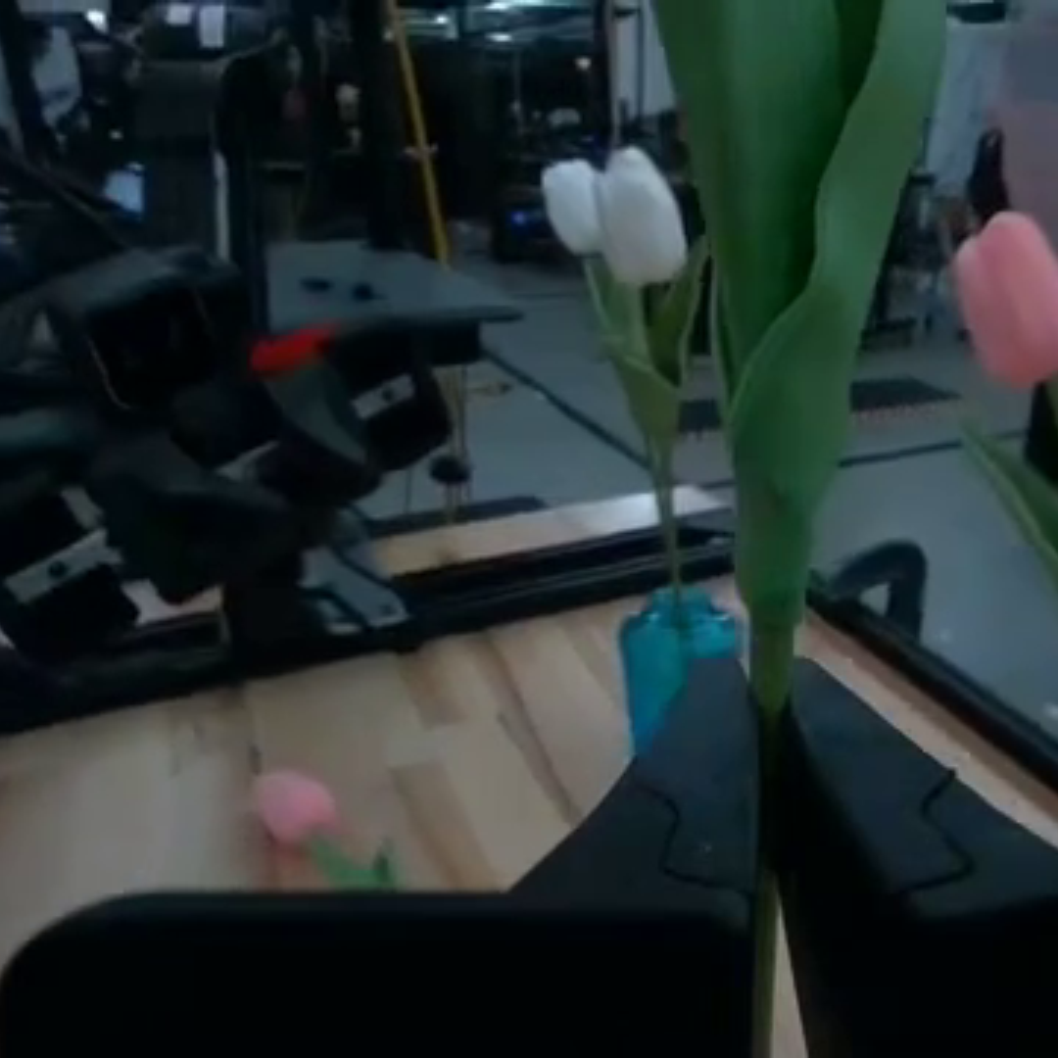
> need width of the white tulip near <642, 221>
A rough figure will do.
The white tulip near <642, 221>: about 3cm.
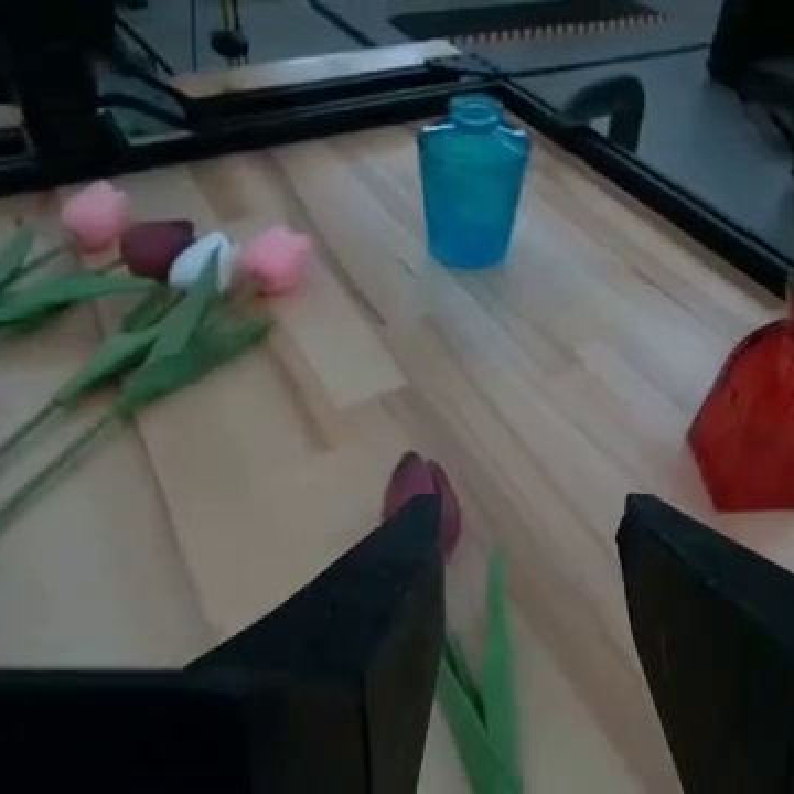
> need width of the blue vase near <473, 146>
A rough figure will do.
The blue vase near <473, 146>: about 6cm.
